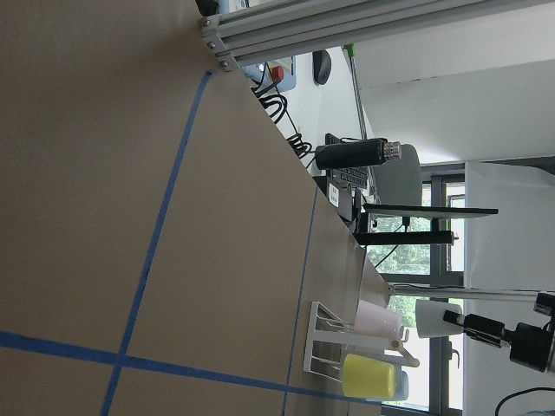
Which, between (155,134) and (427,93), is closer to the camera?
(155,134)

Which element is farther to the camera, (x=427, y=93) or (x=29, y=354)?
(x=427, y=93)

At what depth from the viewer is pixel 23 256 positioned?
0.967ft

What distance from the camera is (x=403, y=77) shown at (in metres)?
2.263

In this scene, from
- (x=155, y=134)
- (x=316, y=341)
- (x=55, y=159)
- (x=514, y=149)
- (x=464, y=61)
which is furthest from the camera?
(x=514, y=149)

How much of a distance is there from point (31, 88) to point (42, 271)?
139 mm

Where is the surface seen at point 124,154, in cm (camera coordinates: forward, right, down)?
(38.3, -14.6, -5.3)

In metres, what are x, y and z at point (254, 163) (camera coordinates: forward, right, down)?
(0.610, -0.035, -0.071)

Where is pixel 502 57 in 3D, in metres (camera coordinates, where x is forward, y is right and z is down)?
(2.059, 1.151, -0.784)

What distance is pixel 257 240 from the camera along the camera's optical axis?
0.612 metres

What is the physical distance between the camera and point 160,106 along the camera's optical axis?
16.93 inches

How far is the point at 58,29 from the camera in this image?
32.5 cm

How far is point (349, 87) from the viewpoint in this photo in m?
1.484

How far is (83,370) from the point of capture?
33.7 centimetres

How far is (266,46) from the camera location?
19.09 inches

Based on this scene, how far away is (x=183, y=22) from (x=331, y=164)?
2.351ft

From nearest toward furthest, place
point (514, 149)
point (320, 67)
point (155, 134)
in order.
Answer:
point (155, 134) → point (320, 67) → point (514, 149)

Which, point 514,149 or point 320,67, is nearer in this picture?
point 320,67

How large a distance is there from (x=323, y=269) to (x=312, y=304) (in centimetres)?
9.5

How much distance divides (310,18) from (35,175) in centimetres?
31.7

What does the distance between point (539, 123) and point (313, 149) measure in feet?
6.513

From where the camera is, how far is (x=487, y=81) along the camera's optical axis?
2170 mm

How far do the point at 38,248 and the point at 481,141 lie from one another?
9.330 ft
